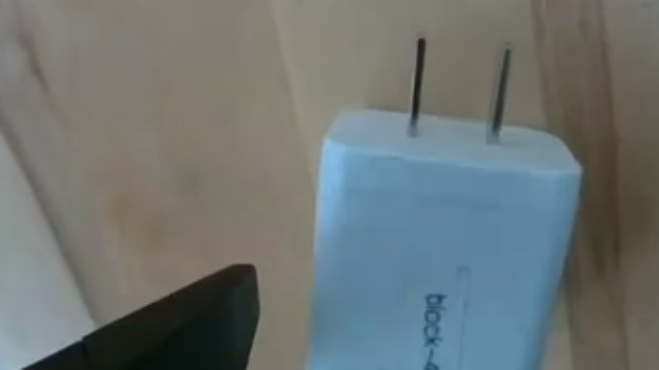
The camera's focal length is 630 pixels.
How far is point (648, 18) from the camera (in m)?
0.105
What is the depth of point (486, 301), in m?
0.091
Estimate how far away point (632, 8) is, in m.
0.105
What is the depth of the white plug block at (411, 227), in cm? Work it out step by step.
Actual size ≈ 3.7 cm
Edges: (316, 219), (569, 242)
Size in pixels = √((569 - 316)² + (242 - 219)²) = 254 px
Depth = focal length · actual size / size in pixels = 630 · 3.7 / 254 = 9.2 cm
